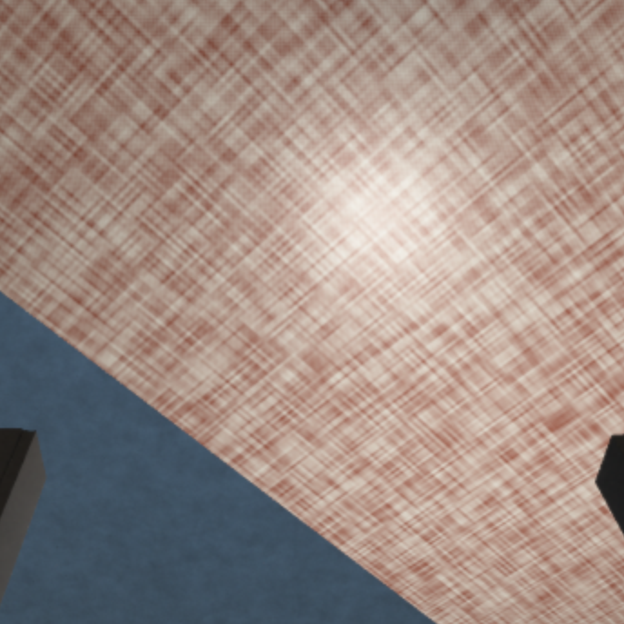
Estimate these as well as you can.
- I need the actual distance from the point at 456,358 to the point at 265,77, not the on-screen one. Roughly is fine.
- My estimate is 0.26 m.
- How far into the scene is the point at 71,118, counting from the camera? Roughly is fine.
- Approximately 0.42 m.
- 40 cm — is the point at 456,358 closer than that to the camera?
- No
